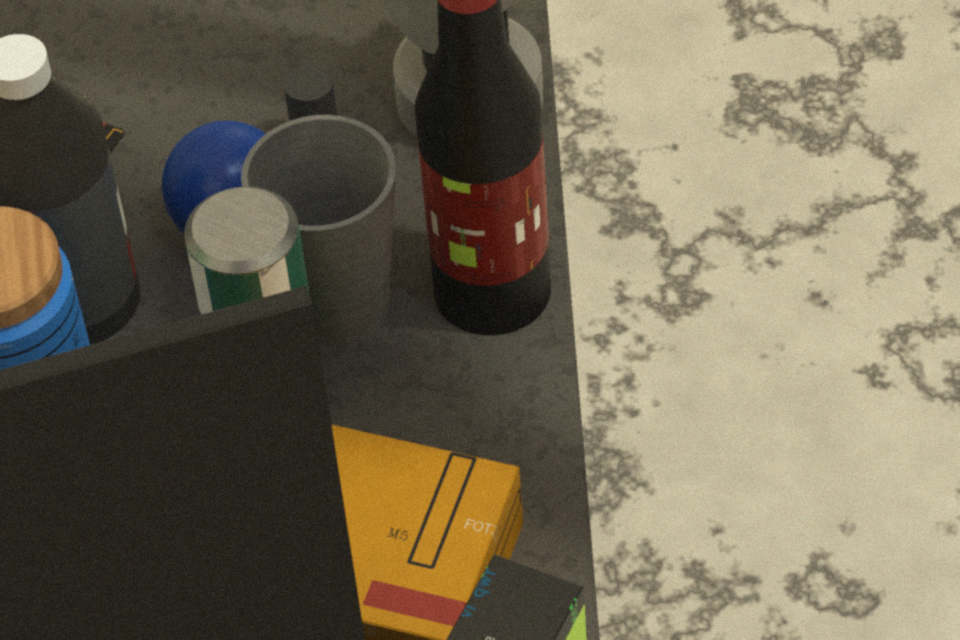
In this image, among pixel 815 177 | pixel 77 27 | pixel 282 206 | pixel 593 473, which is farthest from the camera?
pixel 815 177

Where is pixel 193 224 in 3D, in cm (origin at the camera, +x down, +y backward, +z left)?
(-4.4, -136.4, 13.3)

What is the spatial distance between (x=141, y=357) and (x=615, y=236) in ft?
5.224

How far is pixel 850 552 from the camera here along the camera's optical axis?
228.0 centimetres

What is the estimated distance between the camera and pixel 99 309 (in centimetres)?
147.8

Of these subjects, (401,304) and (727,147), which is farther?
(727,147)

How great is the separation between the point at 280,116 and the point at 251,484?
2.050ft

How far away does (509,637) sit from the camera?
1.166 m

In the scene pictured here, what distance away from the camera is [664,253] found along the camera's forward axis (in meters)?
2.480

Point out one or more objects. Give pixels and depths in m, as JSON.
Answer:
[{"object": "cup", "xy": [332, 190], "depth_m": 1.477}]

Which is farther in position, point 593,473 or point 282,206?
point 593,473

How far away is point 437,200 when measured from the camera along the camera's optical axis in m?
1.419

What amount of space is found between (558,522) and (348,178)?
20.5 cm

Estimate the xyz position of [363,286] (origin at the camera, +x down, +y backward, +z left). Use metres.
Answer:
(-0.016, -1.449, 0.057)

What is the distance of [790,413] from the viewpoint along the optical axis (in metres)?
2.367

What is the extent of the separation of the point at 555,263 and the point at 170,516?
0.554 m

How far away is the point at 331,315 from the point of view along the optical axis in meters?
1.462

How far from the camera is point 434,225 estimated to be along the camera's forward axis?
4.720ft
